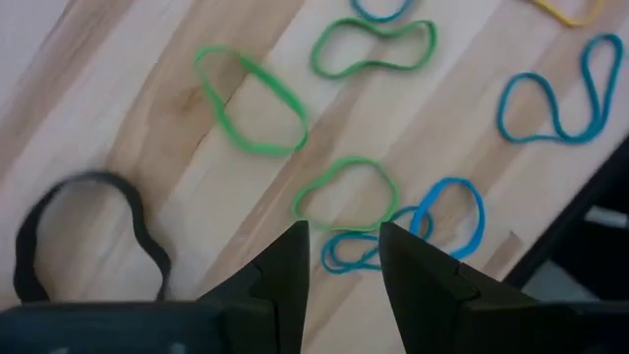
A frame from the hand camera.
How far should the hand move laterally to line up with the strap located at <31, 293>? 17.3cm left
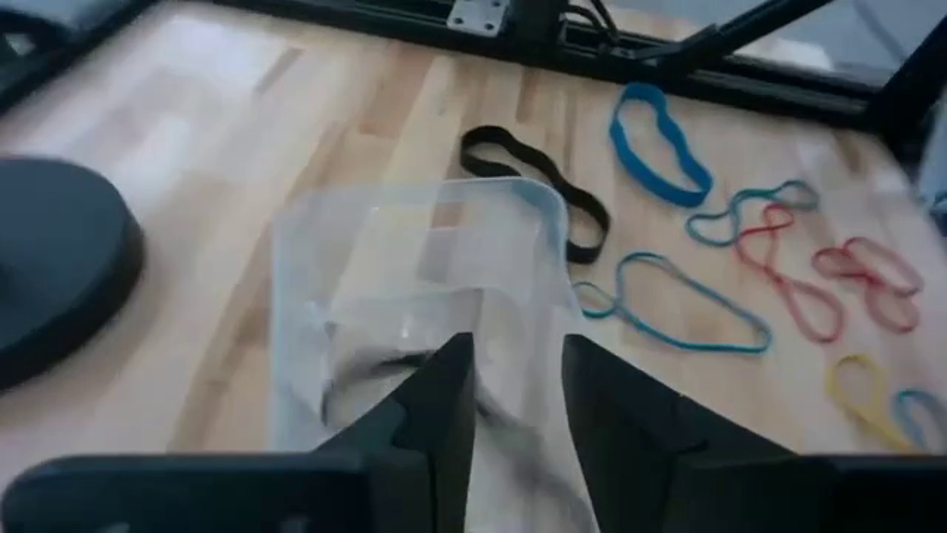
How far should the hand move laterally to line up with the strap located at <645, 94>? 15.0cm right
